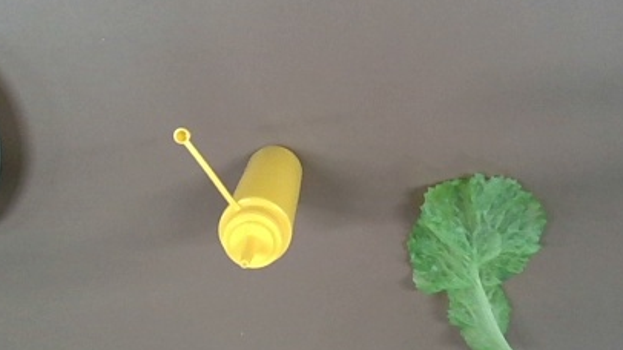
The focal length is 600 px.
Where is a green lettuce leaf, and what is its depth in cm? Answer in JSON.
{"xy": [479, 226], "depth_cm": 49.5}
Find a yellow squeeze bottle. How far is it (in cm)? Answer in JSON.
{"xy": [258, 218], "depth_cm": 36.7}
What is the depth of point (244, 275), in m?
0.541
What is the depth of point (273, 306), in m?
0.548
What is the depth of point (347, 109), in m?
0.494
